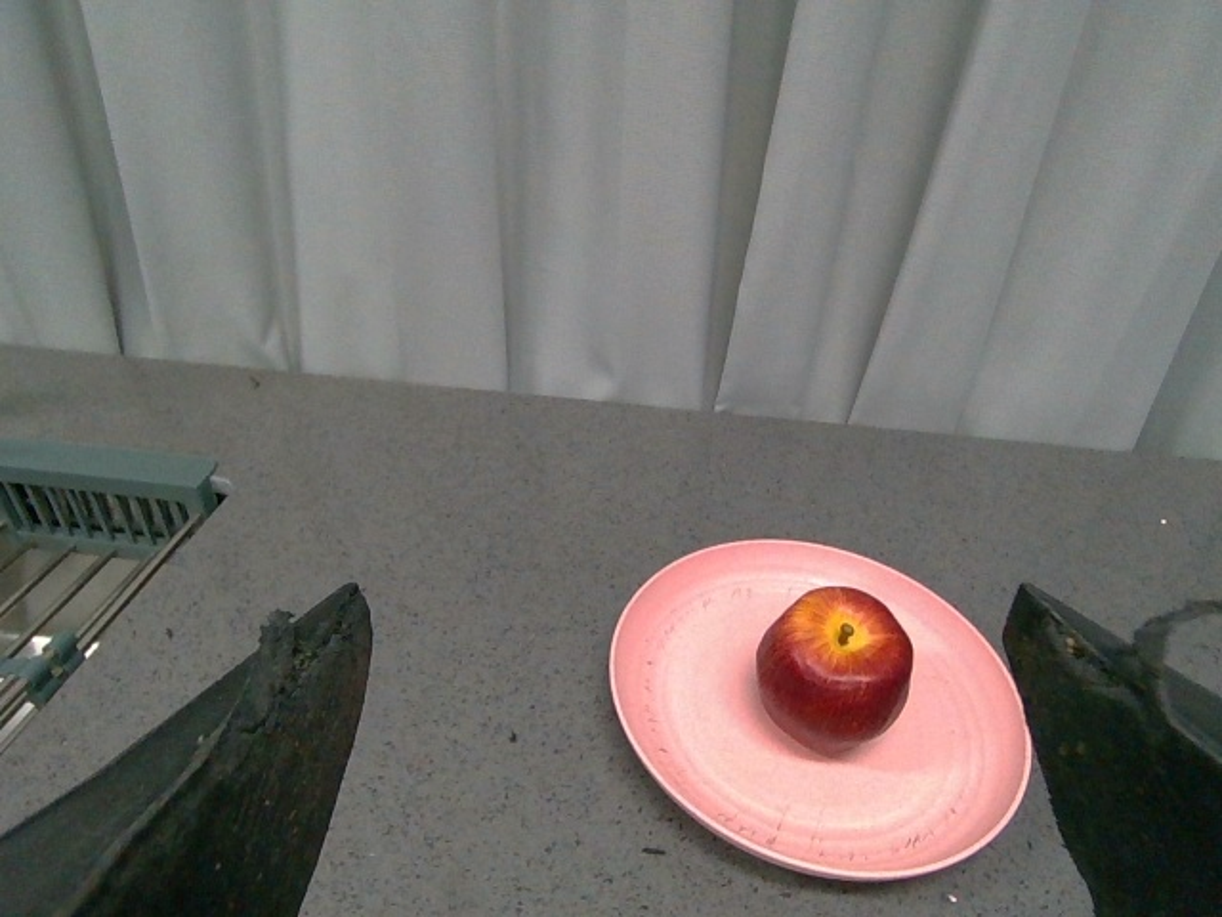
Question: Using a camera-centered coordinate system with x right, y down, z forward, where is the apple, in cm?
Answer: [11.2, 9.8, 37.4]

